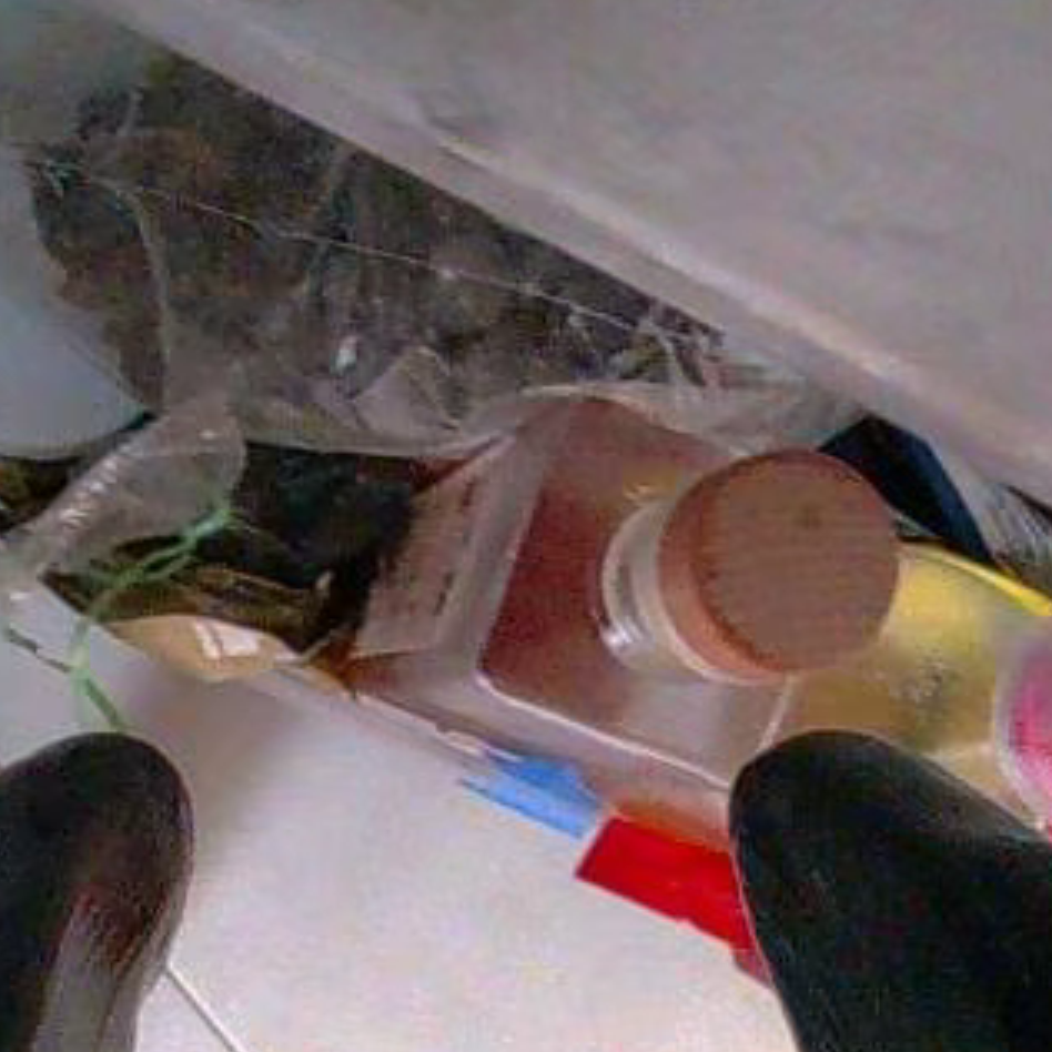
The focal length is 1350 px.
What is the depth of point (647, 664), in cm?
22.3
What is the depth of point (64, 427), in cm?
34.9
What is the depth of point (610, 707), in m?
0.234
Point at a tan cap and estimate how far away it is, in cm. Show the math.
Position in the image: (780, 544)
Opposite edges: (659, 594), (892, 535)
Span in pixels = √((892 − 659)² + (594 − 535)²) = 240 px
True span ≈ 3.4 cm
Depth = focal length × true span / span in pixels = 1350 × 3.4 / 240 = 19.1 cm
